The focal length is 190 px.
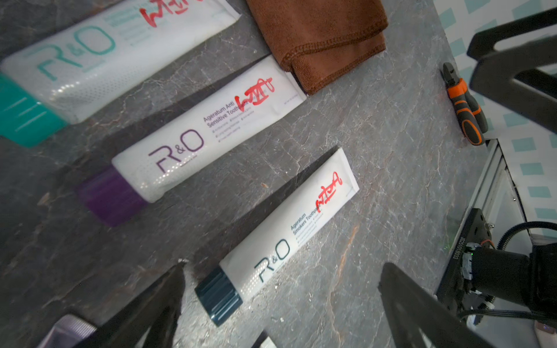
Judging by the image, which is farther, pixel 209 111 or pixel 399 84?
pixel 399 84

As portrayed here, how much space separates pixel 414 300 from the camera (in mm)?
71

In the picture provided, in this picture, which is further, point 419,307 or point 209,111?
point 209,111

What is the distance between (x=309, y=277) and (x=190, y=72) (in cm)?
18.9

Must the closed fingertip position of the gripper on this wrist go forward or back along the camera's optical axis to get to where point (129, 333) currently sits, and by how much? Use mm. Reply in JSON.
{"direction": "back", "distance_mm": 32}

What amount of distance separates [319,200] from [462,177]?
0.336 metres

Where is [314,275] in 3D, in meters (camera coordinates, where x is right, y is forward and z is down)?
(0.032, 0.181, 0.092)

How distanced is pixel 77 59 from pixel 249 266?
140 mm

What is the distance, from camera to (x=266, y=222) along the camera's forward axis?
150mm

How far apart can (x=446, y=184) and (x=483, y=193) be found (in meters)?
0.141

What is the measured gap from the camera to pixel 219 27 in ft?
0.483

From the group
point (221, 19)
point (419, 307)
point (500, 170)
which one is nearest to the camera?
point (419, 307)

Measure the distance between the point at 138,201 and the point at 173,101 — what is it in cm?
7.2

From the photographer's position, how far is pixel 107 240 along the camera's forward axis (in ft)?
0.380

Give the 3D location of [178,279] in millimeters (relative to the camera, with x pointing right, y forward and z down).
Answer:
(-48, 92, 48)

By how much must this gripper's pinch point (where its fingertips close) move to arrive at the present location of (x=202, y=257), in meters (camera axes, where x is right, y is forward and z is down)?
(-0.055, 0.044, 0.008)

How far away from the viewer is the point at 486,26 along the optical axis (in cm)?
33.9

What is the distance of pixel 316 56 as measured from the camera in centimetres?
17.6

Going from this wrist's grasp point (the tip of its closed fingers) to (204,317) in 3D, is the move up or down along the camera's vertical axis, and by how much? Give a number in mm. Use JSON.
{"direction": "down", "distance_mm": 46}

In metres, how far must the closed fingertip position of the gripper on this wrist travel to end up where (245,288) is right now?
0.041

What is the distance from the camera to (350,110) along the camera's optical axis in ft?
0.737

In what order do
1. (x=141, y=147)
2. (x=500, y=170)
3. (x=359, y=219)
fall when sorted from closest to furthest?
(x=141, y=147) < (x=359, y=219) < (x=500, y=170)

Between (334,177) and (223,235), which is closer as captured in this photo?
(223,235)

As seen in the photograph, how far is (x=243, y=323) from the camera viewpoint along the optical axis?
0.147 metres

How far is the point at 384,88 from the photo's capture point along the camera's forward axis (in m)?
0.261

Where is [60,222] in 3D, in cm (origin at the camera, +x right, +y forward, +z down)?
(-12.2, 10.7, 2.7)

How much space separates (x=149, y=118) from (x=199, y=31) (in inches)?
2.61
